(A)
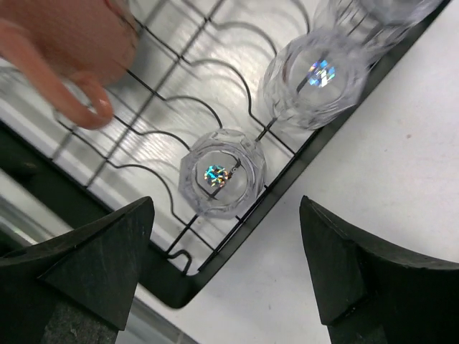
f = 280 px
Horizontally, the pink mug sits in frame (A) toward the left.
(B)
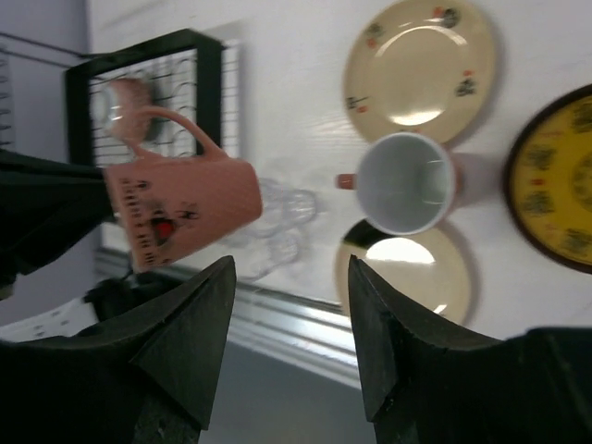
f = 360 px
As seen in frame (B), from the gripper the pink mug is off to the left.
